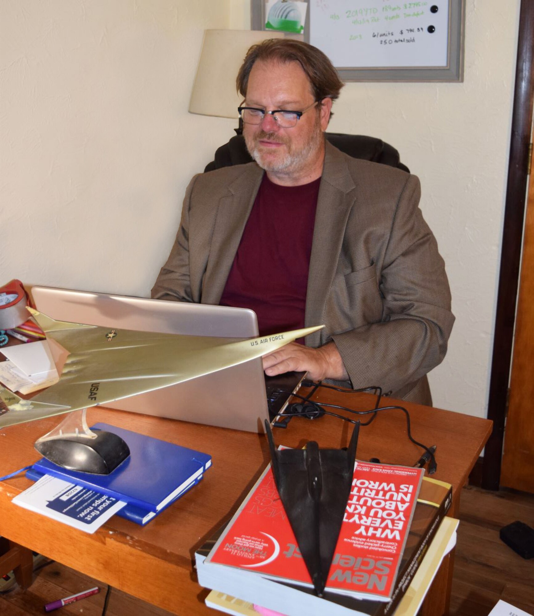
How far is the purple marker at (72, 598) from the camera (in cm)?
172.6
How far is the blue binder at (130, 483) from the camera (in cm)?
93.7
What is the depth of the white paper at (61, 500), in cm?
89.0
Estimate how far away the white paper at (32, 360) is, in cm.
132.4
